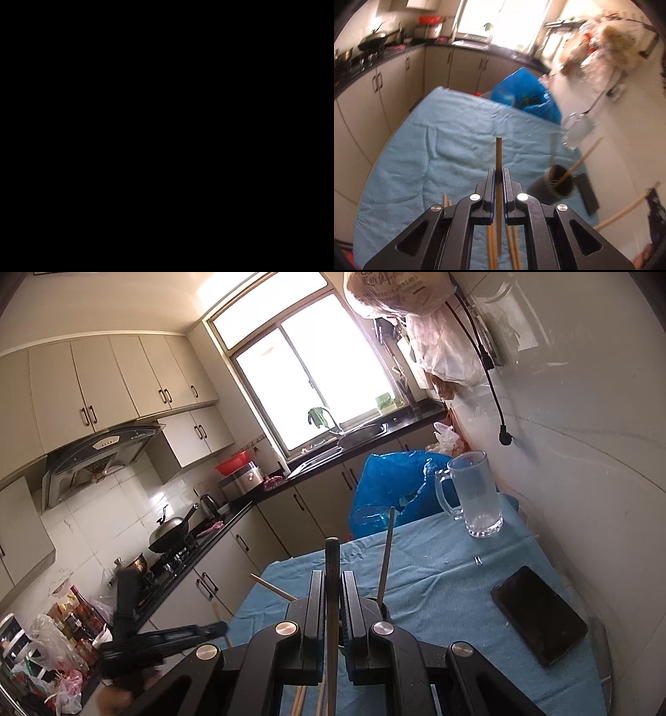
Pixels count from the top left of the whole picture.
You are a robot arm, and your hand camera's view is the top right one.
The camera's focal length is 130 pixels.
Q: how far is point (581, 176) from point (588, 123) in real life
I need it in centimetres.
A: 20.0 cm
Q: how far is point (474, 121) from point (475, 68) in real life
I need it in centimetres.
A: 108.8 cm
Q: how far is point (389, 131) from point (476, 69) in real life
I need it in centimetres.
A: 111.4 cm
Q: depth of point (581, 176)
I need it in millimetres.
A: 394 mm
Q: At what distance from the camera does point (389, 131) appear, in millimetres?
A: 904 mm
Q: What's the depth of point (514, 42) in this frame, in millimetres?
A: 1460 mm
